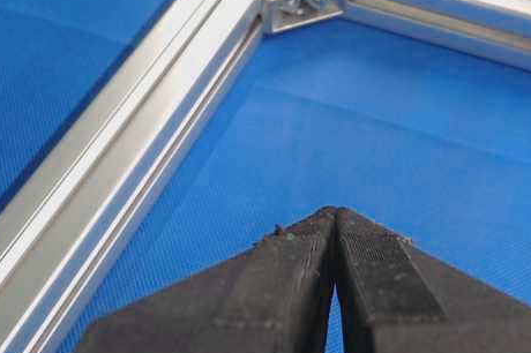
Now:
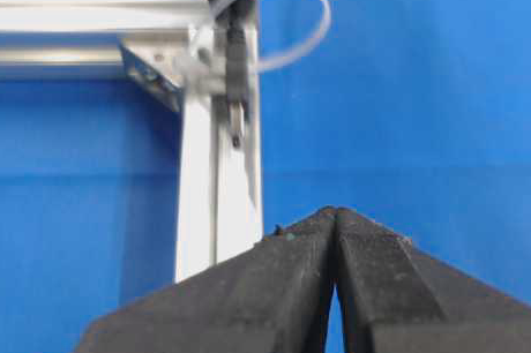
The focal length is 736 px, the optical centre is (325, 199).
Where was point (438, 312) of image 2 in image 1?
on the gripper
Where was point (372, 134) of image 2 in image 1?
out of view
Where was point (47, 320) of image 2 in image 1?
out of view
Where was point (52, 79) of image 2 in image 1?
out of view
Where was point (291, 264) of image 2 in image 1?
on the gripper
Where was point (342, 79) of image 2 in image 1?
out of view
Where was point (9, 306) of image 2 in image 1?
out of view
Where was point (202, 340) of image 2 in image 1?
on the gripper
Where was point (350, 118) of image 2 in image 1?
out of view
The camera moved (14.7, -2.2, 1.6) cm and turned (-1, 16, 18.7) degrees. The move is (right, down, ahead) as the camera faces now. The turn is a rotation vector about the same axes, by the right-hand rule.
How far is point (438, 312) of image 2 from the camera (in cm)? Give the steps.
Match in image 1: it moves with the camera, so can't triangulate
Depth by eye ≈ 8.1 cm
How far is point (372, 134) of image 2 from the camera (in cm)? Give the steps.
Match in image 1: out of view, so can't triangulate
Depth by eye ≈ 32.7 cm
